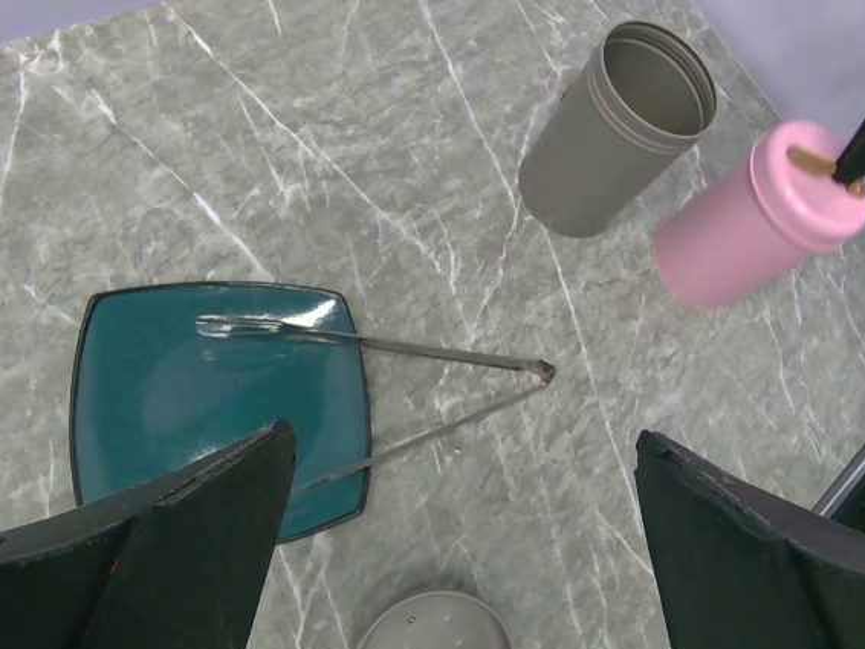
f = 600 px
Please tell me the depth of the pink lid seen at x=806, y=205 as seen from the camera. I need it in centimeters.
About 44.8 centimeters from the camera.
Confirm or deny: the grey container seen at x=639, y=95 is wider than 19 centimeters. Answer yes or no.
No
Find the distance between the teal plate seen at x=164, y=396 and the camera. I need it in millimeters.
Roughly 399 millimeters.
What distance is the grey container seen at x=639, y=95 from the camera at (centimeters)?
Depth: 51.3 centimeters.
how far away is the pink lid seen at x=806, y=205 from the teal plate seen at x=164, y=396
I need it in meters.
Just about 0.482 meters.
